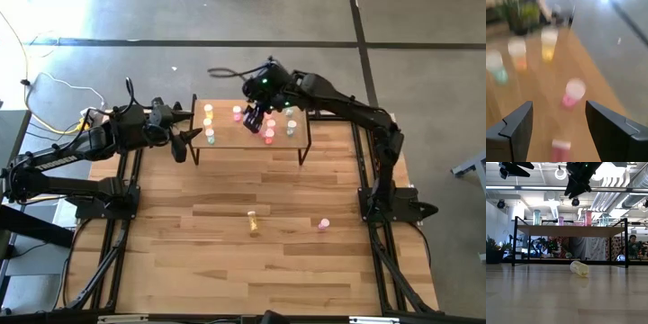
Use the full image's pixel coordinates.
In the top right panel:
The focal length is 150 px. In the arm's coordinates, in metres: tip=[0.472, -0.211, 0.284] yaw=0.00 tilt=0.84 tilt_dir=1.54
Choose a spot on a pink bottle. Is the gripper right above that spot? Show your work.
Pink bottle: at (573, 92)
Going straight down, the gripper lands at: (551, 132)
Gap right in the picture ≈ 0.027 m
Gap up in the picture ≈ 0.043 m
Picture right, in the arm's axes = (cos(yaw), sin(yaw)) = (cos(0.00), sin(0.00)) = (1.000, 0.000)
Picture up, in the arm's axes = (-sin(yaw), cos(yaw)) = (0.000, 1.000)
Move = gap right × picture right + gap up × picture up = 0.027 × (1.000, 0.000) + 0.043 × (0.000, 1.000) = (0.027, 0.043) m
Target = tip + move = (0.472, -0.211) + (0.027, 0.043) = (0.499, -0.168) m
Distance to move = √(0.027² + 0.043²) = 0.051 m
Lined up (within 0.02 m)? 0.051 ≥ 0.02, so no
